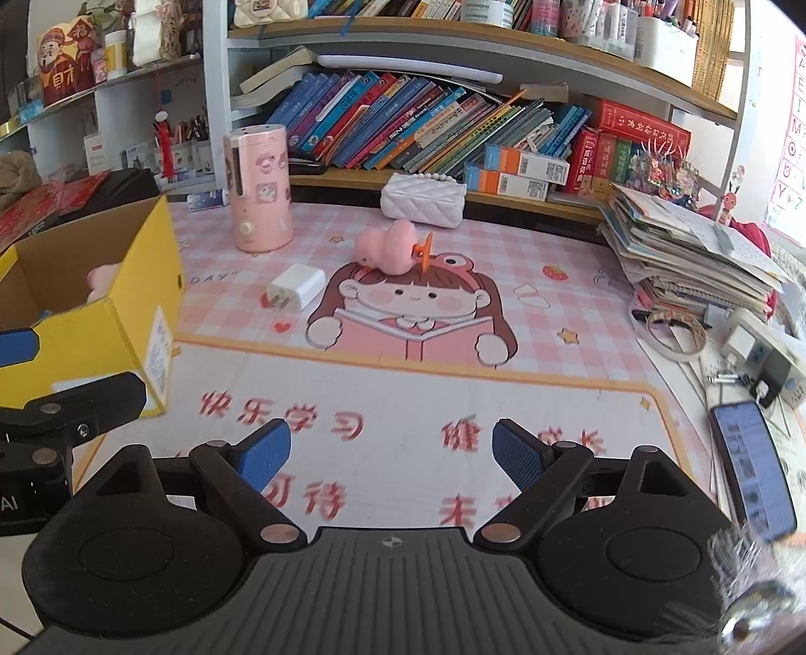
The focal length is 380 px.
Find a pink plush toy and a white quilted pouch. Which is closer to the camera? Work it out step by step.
Pink plush toy: at (393, 251), depth ≈ 41.4 cm
White quilted pouch: at (418, 198), depth ≈ 52.5 cm
Compare the depths: 41.4 < 52.5
Answer: pink plush toy
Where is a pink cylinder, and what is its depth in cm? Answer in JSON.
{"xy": [256, 153], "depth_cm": 39.6}
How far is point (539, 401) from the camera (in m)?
0.303
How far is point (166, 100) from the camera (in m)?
0.777
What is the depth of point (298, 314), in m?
0.380
